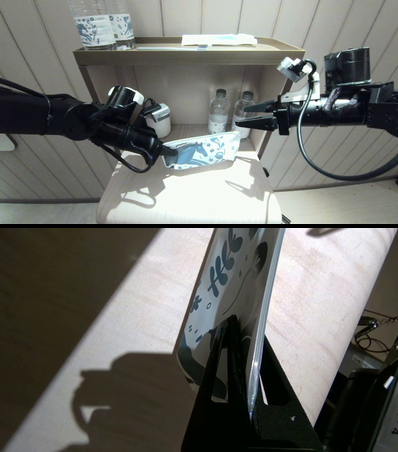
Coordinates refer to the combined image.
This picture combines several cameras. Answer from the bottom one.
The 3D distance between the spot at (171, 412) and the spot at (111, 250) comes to 131 mm.
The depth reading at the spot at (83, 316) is 190 mm.
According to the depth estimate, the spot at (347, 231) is 238 mm from the camera.
